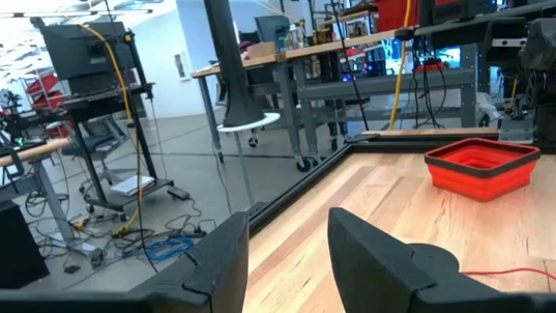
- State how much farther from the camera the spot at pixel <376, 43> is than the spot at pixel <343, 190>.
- 5.2 ft farther.
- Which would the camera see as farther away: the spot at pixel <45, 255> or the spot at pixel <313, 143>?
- The spot at pixel <313, 143> sits farther back.
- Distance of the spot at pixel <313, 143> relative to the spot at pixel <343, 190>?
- About 7.4 ft.
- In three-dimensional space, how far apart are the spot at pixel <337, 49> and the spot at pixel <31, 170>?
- About 7.1 ft.
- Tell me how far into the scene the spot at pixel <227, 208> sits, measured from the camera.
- 8.0 ft from the camera.
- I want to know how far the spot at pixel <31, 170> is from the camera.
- 6.7 ft, roughly.
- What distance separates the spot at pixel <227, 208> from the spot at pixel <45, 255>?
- 4.2 ft
